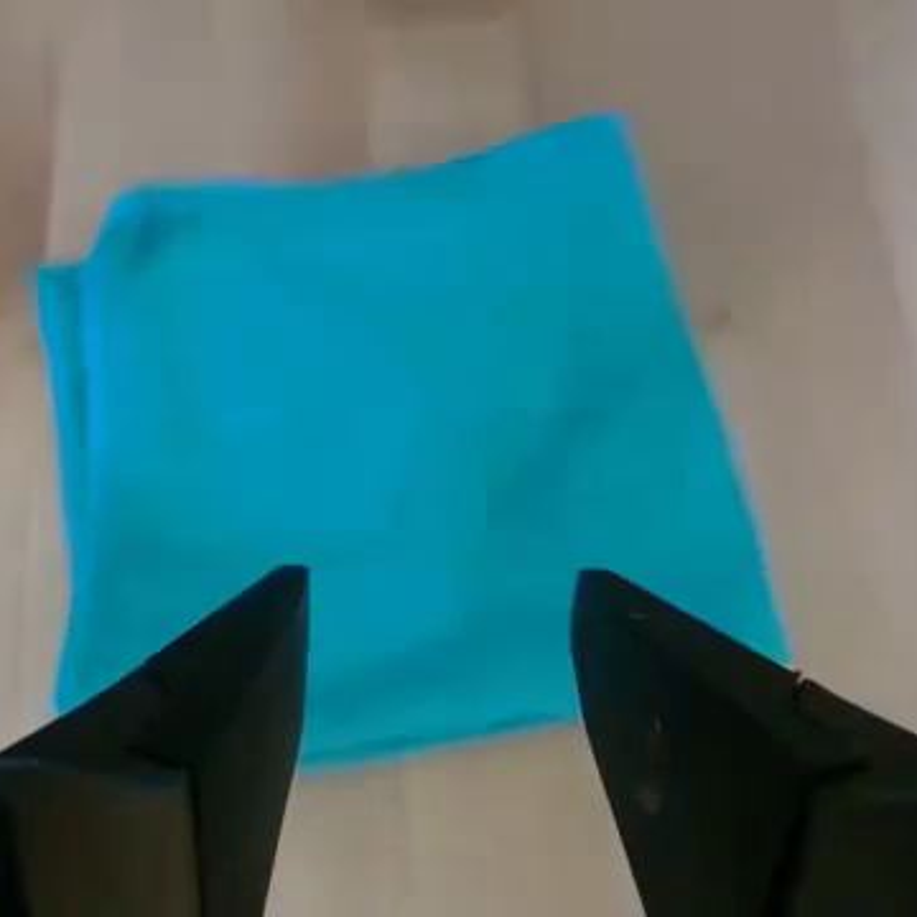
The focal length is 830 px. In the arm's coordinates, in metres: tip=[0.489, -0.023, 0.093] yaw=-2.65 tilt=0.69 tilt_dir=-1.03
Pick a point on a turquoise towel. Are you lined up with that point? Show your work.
Turquoise towel: at (383, 393)
Going straight down, the gripper lands at: (432, 671)
Offset right in the image ≈ -0.011 m
Offset up in the image ≈ 0.069 m
Image right, in the arm's axes = (cos(yaw), sin(yaw)) = (cos(-2.65), sin(-2.65)) = (-0.882, -0.472)
Image up, in the arm's axes = (-sin(yaw), cos(yaw)) = (0.472, -0.882)
Move = offset right × image right + offset up × image up = -0.011 × (-0.882, -0.472) + 0.069 × (0.472, -0.882) = (0.042, -0.056) m
Goal = tip + move = (0.489, -0.023) + (0.042, -0.056) = (0.531, -0.079) m
Distance to move = √(0.042² + (-0.056)²) = 0.070 m
Lined up (within 0.02 m)? 0.070 ≥ 0.02, so no
